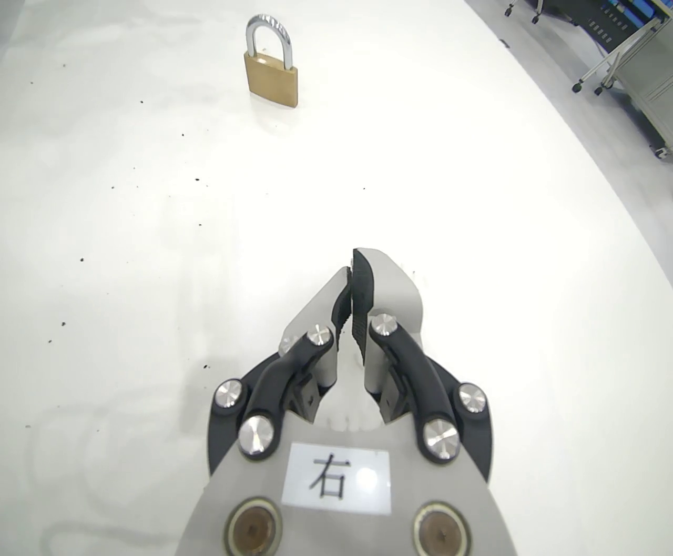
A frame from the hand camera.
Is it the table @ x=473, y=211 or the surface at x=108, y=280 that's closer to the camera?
The surface at x=108, y=280.

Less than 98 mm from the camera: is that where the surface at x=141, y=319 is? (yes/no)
No.

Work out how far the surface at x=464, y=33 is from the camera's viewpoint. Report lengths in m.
0.322 m.

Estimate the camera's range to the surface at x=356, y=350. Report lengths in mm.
158 mm.

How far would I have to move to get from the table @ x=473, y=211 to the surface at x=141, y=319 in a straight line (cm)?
26.0 cm.

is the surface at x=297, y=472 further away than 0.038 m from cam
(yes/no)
Yes.

